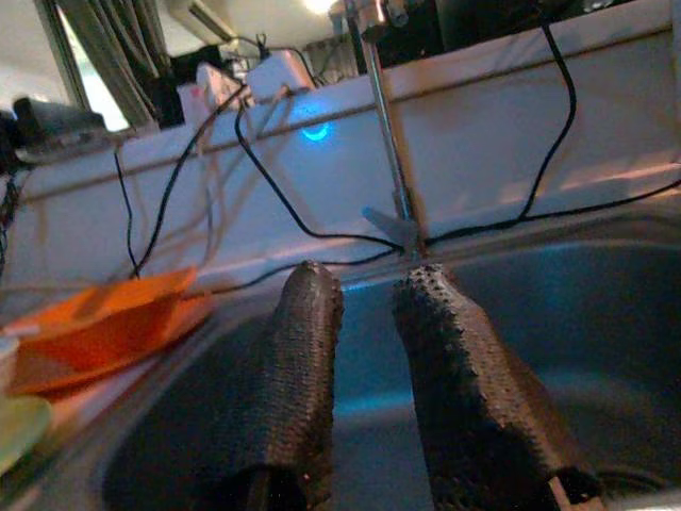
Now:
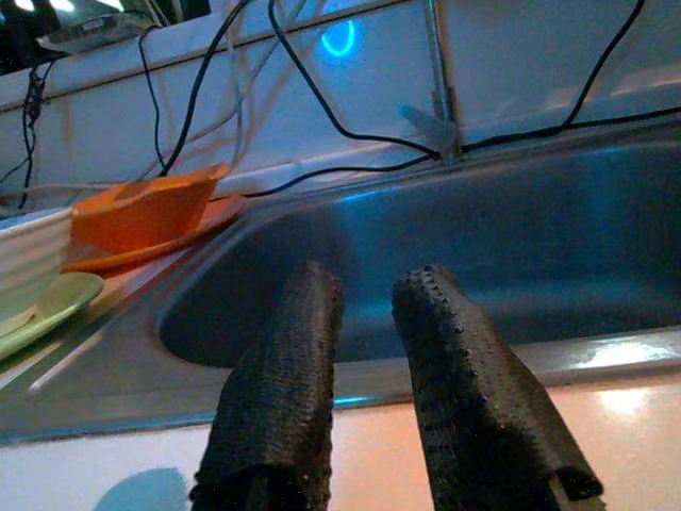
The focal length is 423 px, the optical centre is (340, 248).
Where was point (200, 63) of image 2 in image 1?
[172, 169]
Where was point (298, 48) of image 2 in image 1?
[266, 153]
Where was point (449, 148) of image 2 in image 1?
[412, 243]
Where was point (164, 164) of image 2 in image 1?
[136, 264]
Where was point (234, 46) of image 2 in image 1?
[205, 154]
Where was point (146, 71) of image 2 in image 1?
[120, 176]
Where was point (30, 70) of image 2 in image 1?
[8, 179]
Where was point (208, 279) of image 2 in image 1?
[168, 398]
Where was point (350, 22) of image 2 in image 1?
[314, 130]
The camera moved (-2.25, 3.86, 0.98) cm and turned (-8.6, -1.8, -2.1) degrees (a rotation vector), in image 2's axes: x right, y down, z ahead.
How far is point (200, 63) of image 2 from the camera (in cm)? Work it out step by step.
In image 1: (172, 169)
Lens distortion: small
Corrected for the turn = (172, 169) rotated by (8.6, 1.8, 2.1) degrees = (185, 96)
Parallax in y = 96 - 63 = 33 px
Pixels from centre = 96 - 248 = -152 px
Depth = (focal length * move down - pixels from centre * move ahead) / parallax = (423 * 3.86 - (-152) * 0.98) / 33 = (1632.78 - (-148.96)) / 33 = 1781.74 / 33 = 54.0 cm
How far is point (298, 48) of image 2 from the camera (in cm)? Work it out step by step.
In image 1: (266, 153)
Lens distortion: small
Corrected for the turn = (266, 153) rotated by (8.6, 1.8, 2.1) degrees = (281, 82)
Parallax in y = 82 - 48 = 34 px
Pixels from centre = 82 - 248 = -166 px
Depth = (focal length * move down - pixels from centre * move ahead) / parallax = (423 * 3.86 - (-166) * 0.98) / 34 = (1632.78 - (-162.68)) / 34 = 1795.46 / 34 = 52.8 cm
